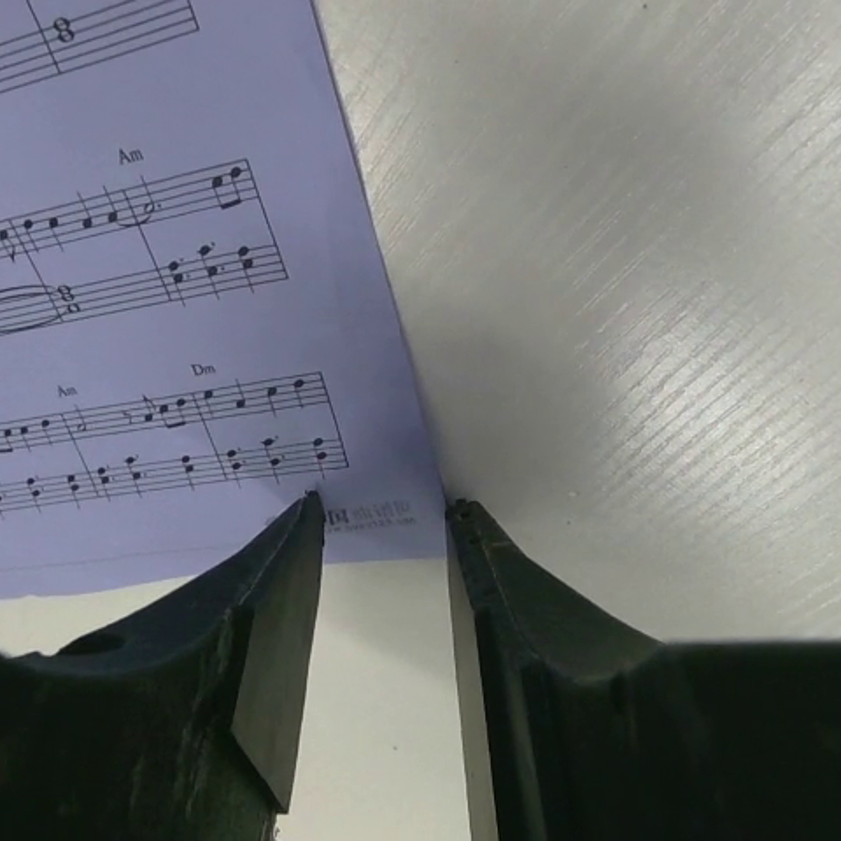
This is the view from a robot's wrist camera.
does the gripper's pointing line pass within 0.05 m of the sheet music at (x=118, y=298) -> no
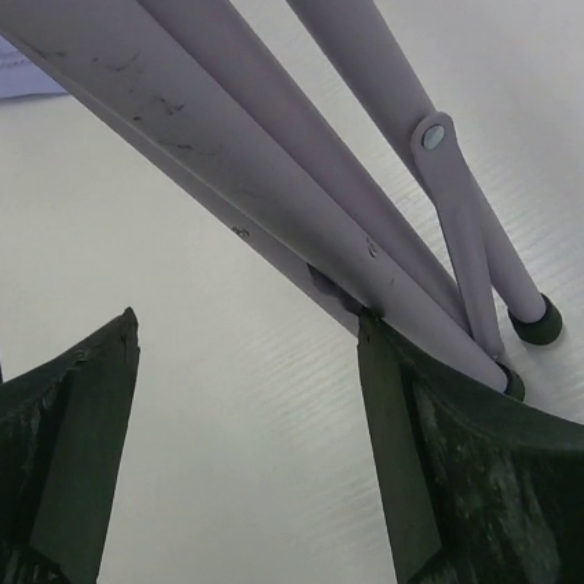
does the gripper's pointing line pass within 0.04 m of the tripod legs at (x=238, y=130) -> no
